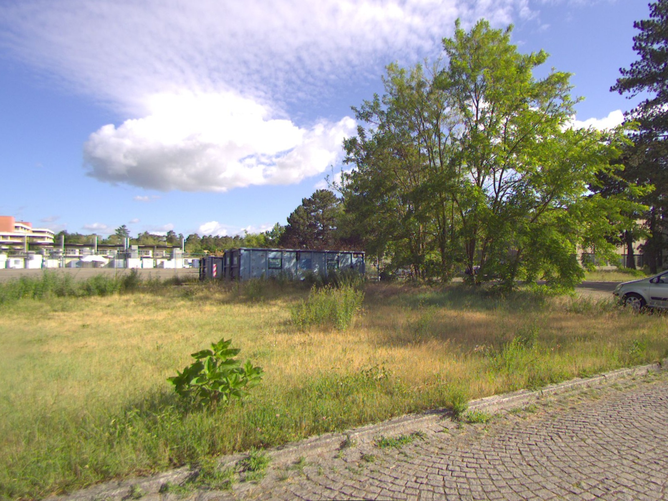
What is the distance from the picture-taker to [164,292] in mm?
14390

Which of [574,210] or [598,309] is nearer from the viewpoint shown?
[598,309]

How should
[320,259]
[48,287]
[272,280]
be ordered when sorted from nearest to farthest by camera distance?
[48,287], [272,280], [320,259]

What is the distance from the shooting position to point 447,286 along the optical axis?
1423 centimetres

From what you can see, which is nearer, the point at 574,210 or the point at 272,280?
the point at 574,210

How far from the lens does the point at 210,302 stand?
12.3m

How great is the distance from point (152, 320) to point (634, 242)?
53.6m

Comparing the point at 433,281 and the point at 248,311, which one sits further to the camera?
the point at 433,281

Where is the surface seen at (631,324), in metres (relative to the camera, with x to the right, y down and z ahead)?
(6.26, 1.50, 8.30)

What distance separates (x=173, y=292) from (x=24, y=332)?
6.24 m

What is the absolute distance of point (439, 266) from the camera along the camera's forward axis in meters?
16.4

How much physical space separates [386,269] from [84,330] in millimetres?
12426

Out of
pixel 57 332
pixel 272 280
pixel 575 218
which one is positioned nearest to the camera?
pixel 57 332

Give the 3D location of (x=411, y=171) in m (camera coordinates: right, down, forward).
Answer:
(3.79, -3.67, 19.72)

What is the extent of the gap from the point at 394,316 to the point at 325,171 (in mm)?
13391

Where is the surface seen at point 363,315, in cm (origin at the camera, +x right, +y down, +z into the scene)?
(74, 157, 1021)

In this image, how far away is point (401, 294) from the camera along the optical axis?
13.5m

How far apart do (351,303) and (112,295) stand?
859 centimetres

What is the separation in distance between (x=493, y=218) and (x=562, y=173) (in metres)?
2.38

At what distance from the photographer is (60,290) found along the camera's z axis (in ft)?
45.6

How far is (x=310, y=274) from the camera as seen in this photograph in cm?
1800

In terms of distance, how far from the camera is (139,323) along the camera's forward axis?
938 centimetres

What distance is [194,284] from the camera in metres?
15.8
